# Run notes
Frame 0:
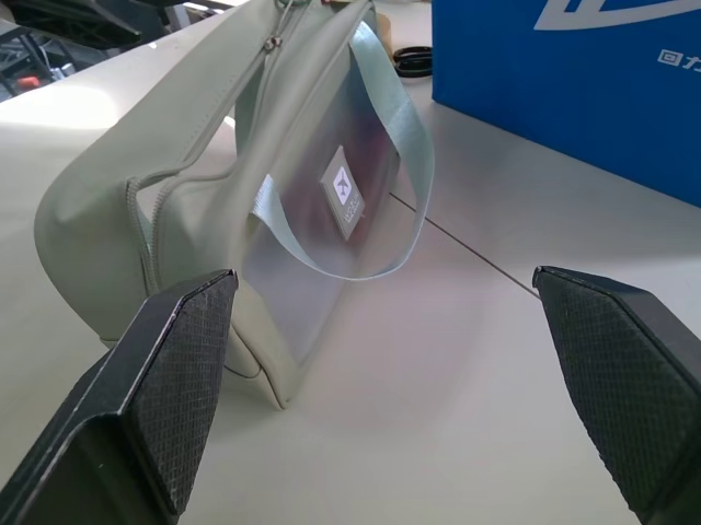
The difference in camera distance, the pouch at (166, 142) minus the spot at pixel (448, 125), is -0.25 m.
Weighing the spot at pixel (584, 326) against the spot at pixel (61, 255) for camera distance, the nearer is the spot at pixel (584, 326).
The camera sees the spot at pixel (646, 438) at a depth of 0.06 m.
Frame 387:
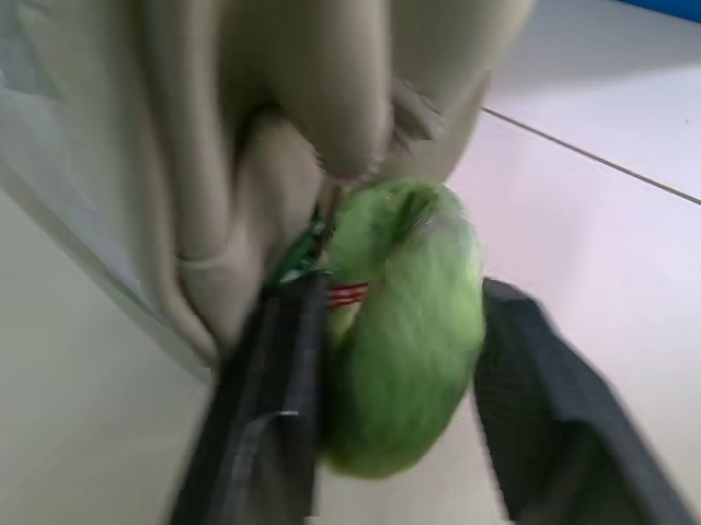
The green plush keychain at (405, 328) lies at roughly 0.06 m from the camera.
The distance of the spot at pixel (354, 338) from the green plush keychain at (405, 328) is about 0.01 m.
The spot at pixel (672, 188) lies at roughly 0.17 m from the camera.
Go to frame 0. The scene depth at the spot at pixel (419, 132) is 0.26 m.
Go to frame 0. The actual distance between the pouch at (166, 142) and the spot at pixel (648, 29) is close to 0.28 m.
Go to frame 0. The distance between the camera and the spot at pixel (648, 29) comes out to 0.26 m.
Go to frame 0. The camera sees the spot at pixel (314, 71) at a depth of 0.21 m.
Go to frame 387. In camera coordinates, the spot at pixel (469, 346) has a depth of 0.07 m.
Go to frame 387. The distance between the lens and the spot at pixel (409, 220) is 0.09 m.
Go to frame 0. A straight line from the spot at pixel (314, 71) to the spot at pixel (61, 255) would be 0.14 m long.
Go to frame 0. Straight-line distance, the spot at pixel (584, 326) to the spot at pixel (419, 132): 0.20 m.
